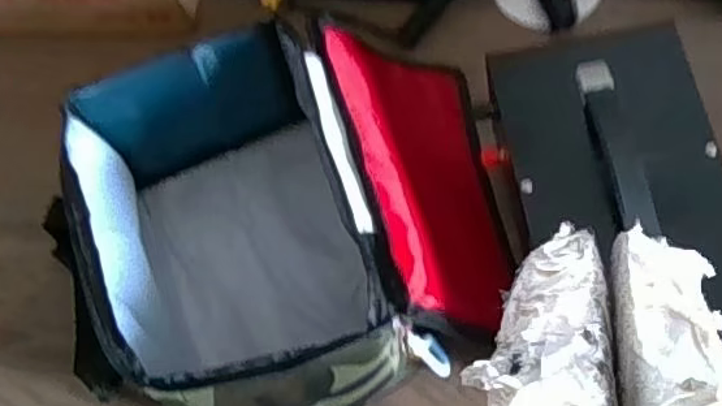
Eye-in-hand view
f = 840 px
Camera distance of the point at (390, 298), in centimetres? Format: JSON

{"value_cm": 60.0}

The point at (141, 232) is how far from the camera, in centimetres? Format: JSON

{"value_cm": 80.7}

Check if the point at (461, 309) is closer to camera than the point at (155, 78). Format: JSON

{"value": true}

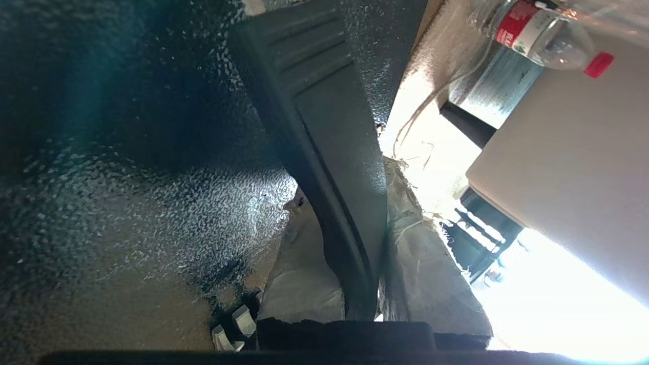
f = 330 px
Camera distance of the point at (604, 95), in centimetres? Format: JSON

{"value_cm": 49.8}

The point at (543, 192) is how far from the camera, in centimetres? Format: JSON

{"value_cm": 57.3}

Check if the point at (530, 166) is closer to camera than the point at (617, 99). Format: JSON

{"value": false}

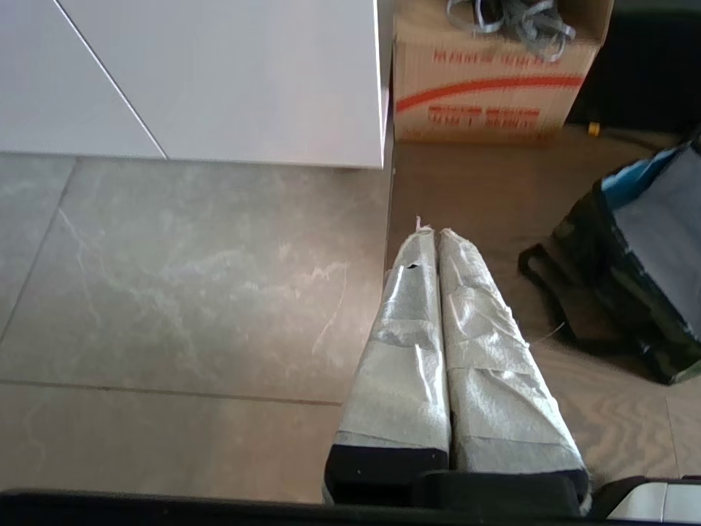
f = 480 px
Camera distance of the point at (201, 32), in centimetres? Format: JSON

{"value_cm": 53.9}

The point at (323, 48) is how far from the camera, in centimetres? Format: JSON

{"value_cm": 53.4}

Check if the point at (530, 321) is closer to camera than the point at (638, 310). Format: JSON

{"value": false}

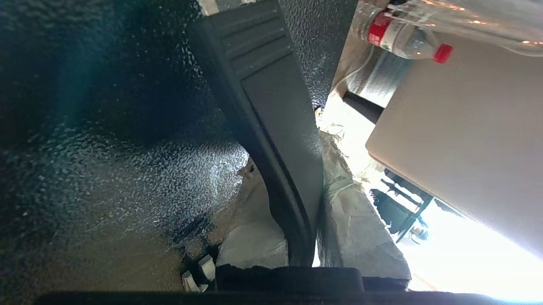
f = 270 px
Camera distance of the point at (459, 109), in centimetres? Format: JSON

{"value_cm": 54.6}

The point at (476, 85) is how far from the camera, in centimetres? Format: JSON

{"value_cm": 51.9}

Check if the point at (471, 12) is closer to camera than the point at (498, 66). Format: JSON

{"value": true}

